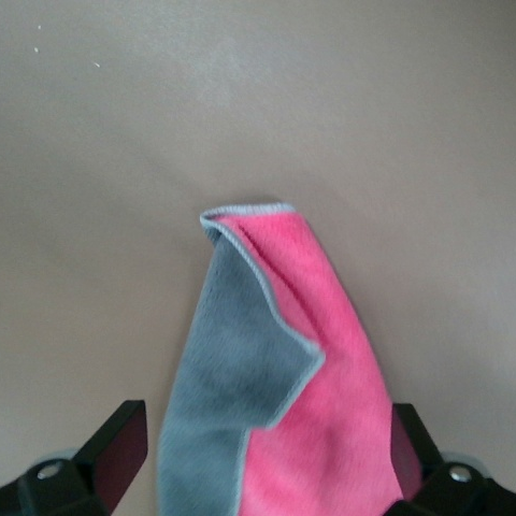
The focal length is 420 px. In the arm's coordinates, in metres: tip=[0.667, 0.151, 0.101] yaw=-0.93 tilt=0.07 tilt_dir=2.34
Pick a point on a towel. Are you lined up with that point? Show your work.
Towel: at (277, 375)
Spot straight below the gripper: (290, 342)
Gap right in the image: about -0.008 m
Gap up in the image: about -0.020 m
Image right, in the arm's axes = (cos(yaw), sin(yaw)) = (cos(-0.93), sin(-0.93)) = (0.598, -0.802)
Image up, in the arm's axes = (-sin(yaw), cos(yaw)) = (0.802, 0.598)
Move = gap right * image right + gap up * image up = -0.008 * (0.598, -0.802) + (-0.020) * (0.802, 0.598) = (-0.021, -0.006) m
Target = tip + move = (0.667, 0.151) + (-0.021, -0.006) = (0.646, 0.145) m
Length of the move = sqrt((-0.021)^2 + (-0.006)^2) = 0.022 m
Lined up (within 0.02 m)? 0.022 >= 0.02, so no
